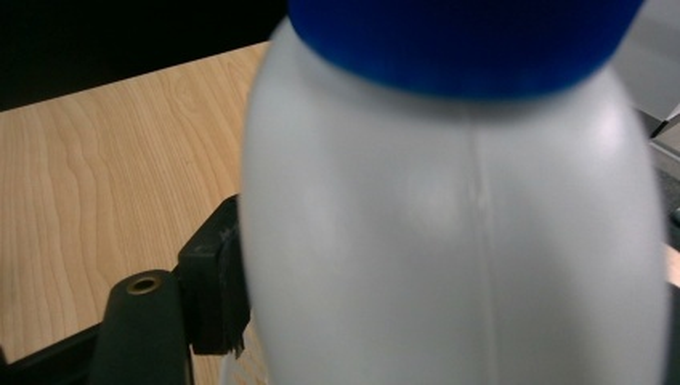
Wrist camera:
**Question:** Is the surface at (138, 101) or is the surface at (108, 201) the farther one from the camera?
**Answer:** surface at (138, 101)

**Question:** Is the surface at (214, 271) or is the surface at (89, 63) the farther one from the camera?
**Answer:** surface at (89, 63)

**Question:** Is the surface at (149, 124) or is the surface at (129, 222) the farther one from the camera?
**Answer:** surface at (149, 124)

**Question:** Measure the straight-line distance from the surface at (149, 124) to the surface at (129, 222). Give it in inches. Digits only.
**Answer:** 5.0

